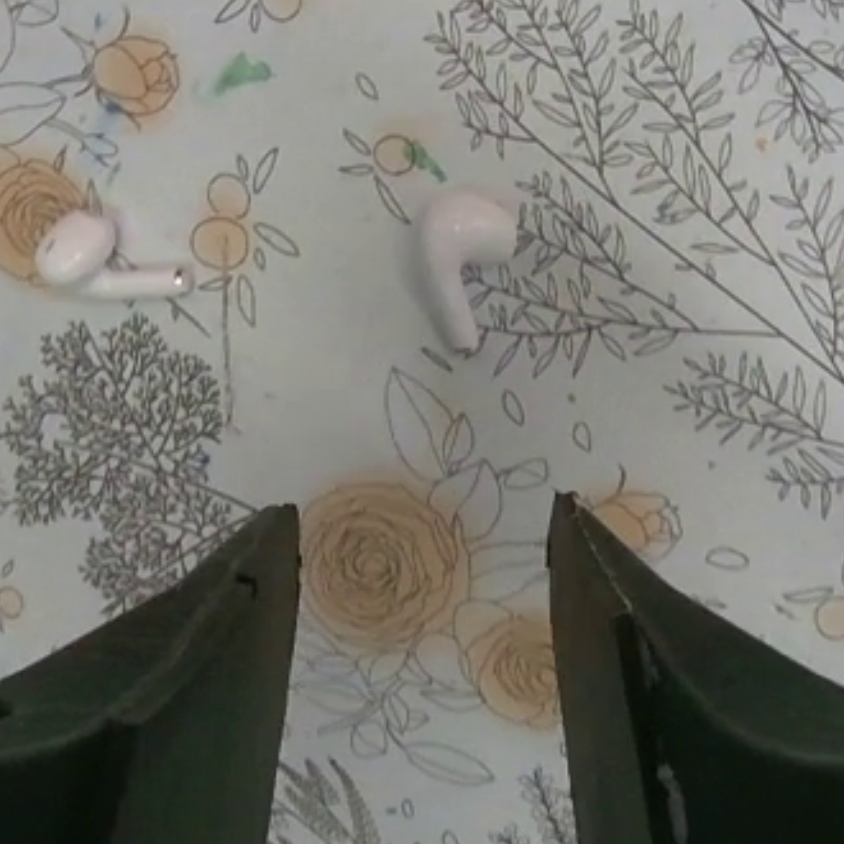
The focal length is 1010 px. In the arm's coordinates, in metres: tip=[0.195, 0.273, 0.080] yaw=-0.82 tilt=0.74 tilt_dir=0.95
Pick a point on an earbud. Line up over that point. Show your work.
Earbud: pixel (469, 228)
Spot straight below the gripper: (482, 443)
Error right in the image ~ -0.002 m
Error up in the image ~ 0.044 m
Image right, in the arm's axes = (cos(yaw), sin(yaw)) = (cos(-0.82), sin(-0.82)) = (0.682, -0.731)
Image up, in the arm's axes = (-sin(yaw), cos(yaw)) = (0.731, 0.682)
Move = error right * image right + error up * image up = -0.002 * (0.682, -0.731) + 0.044 * (0.731, 0.682) = (0.031, 0.031) m
Target = tip + move = (0.195, 0.273) + (0.031, 0.031) = (0.226, 0.304) m
Distance to move = sqrt(0.031**2 + 0.031**2) = 0.044 m
Lined up already (within 0.02 m)? 0.044 >= 0.02, so no
